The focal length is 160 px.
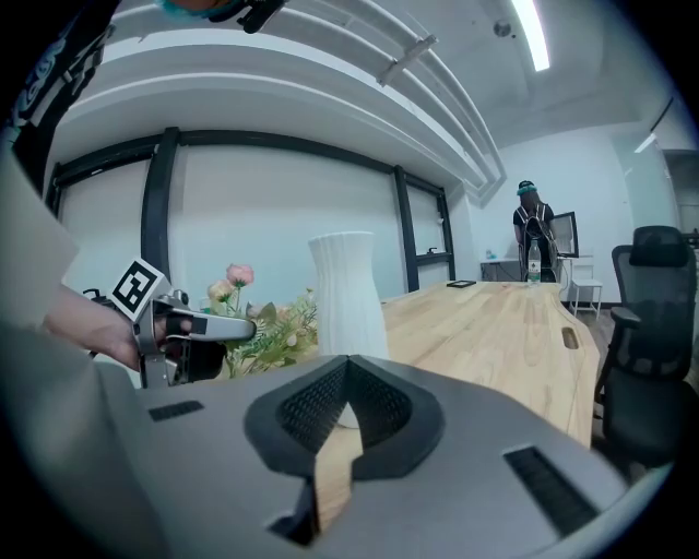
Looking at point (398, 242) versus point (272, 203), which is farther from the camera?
point (398, 242)

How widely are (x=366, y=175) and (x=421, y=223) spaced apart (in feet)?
2.66

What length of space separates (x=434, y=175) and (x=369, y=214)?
990mm

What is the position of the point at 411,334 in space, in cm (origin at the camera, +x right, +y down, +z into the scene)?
(16.4, 15.9, 41.4)

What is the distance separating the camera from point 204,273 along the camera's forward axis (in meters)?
0.67

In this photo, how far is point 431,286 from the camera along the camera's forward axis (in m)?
1.00

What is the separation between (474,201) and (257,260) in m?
2.88

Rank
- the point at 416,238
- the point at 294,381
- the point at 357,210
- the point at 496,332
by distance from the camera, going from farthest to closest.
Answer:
the point at 416,238
the point at 357,210
the point at 496,332
the point at 294,381

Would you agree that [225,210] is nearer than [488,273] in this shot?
Yes

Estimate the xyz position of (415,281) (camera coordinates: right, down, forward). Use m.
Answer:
(0.589, 0.049, 1.424)

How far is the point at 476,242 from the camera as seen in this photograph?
1897 millimetres

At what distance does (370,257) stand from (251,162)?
3.520 feet

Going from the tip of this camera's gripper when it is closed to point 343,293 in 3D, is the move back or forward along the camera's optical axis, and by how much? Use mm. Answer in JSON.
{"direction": "forward", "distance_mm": 59}

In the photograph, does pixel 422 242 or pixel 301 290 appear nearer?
pixel 301 290

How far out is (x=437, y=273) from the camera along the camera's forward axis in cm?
183.8

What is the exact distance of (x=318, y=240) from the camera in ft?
0.56

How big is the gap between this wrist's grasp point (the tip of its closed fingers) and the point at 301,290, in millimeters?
898

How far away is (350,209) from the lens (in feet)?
3.79

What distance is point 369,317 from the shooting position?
6.55 inches

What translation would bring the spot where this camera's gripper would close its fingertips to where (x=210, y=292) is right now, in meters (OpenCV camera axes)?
(-0.192, -0.030, 0.087)

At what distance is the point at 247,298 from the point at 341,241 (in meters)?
0.84

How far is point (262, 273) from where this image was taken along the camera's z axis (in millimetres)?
838

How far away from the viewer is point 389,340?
40.6 centimetres

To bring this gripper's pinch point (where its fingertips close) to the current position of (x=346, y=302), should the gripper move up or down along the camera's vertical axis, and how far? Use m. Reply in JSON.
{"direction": "up", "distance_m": 0.026}

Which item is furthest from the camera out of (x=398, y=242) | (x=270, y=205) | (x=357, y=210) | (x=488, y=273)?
(x=488, y=273)

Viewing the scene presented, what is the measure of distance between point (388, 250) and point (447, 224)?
1143mm

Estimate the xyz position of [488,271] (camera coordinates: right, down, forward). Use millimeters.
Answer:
(2053, -64, 2020)
